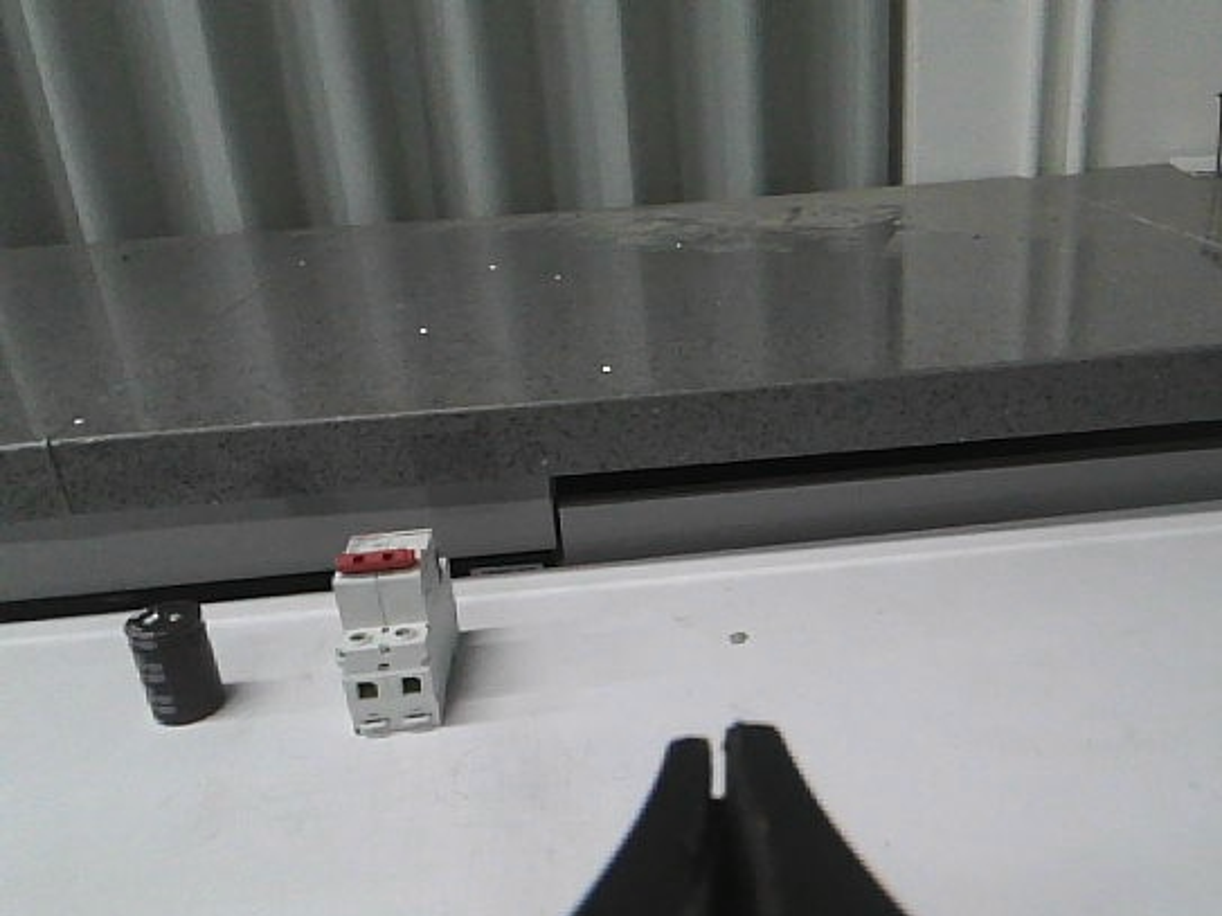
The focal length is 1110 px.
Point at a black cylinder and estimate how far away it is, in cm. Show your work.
Pixel: (167, 635)
Opposite edges: (158, 604), (193, 720)
Apparent size = √((193 - 158)² + (720 - 604)²) = 121 px
Physical size ≈ 5.2 cm
Depth = focal length · physical size / apparent size = 1110 · 5.2 / 121 = 47.7 cm
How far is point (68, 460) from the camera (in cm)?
53.2
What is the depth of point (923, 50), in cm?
105.9
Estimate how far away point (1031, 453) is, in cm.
60.7
